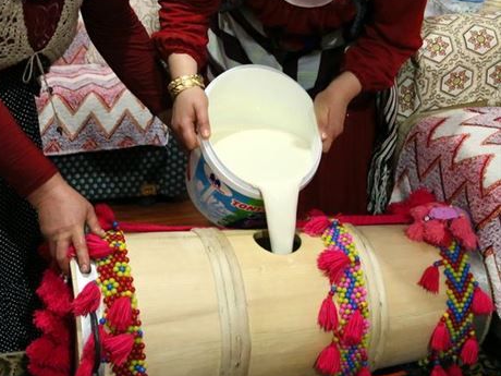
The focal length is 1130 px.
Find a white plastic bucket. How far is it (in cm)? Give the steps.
Location: (243, 114)
Opposite edges: (209, 220), (279, 71)
Size in pixels = sqrt((279 - 209)^2 + (220 - 71)^2) = 165 px
Physical size ≈ 35.1 cm
Depth = focal length * physical size / size in pixels = 1130 * 35.1 / 165 = 240.4 cm
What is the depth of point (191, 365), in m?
2.258
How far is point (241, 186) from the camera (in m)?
2.252
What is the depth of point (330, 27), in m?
2.503
